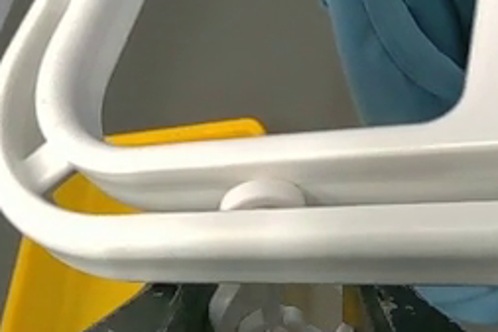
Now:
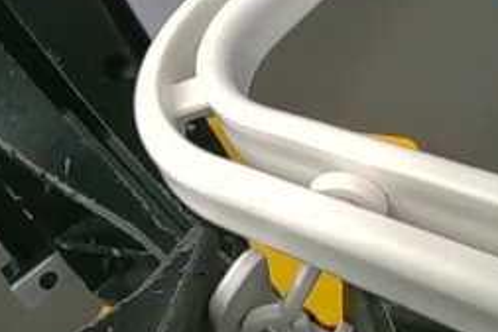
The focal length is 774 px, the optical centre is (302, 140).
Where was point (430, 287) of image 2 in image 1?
moved
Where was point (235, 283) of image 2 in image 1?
moved
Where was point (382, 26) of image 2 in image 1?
[200, 11]
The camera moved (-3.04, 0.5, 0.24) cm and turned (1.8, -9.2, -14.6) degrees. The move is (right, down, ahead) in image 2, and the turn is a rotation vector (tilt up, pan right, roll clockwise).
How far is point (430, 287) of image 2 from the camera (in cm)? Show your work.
Same point in image 1: it moved, so can't triangulate
Depth ≈ 9.5 cm
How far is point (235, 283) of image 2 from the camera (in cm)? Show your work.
Same point in image 1: it moved, so can't triangulate
Depth ≈ 12.4 cm
